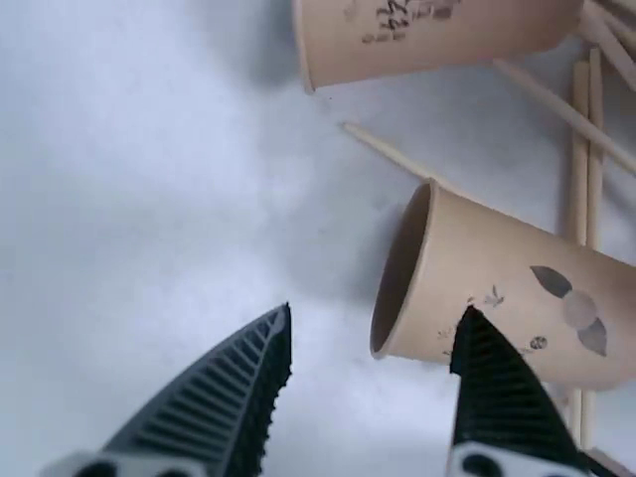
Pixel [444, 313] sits 0.145 meters from the camera.
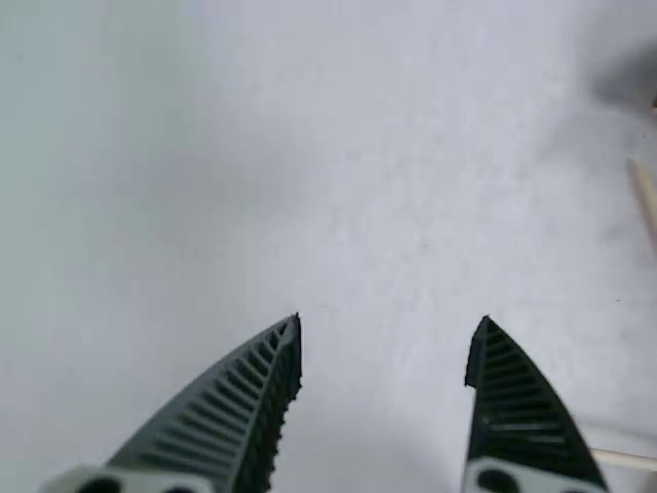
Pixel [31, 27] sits 0.291 meters from the camera.
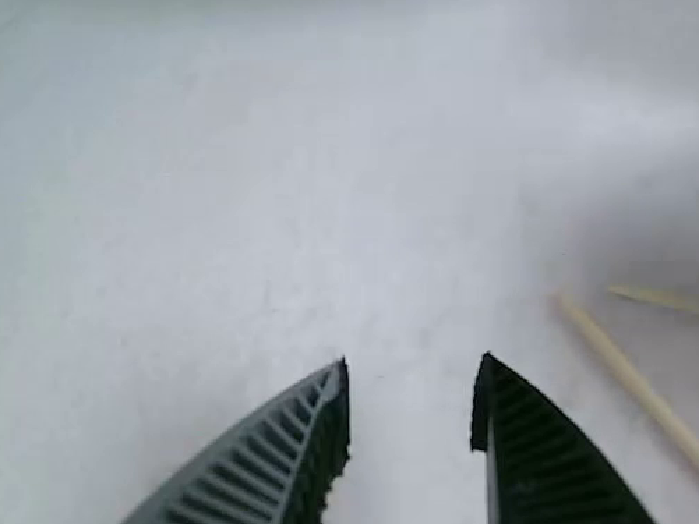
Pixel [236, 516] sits 0.088 meters from the camera.
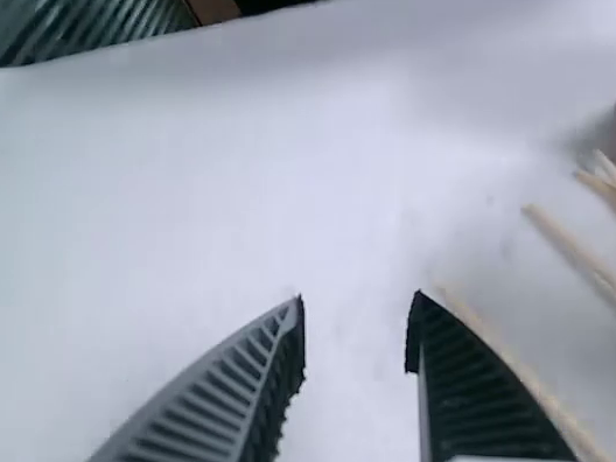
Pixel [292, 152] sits 0.325 meters from the camera.
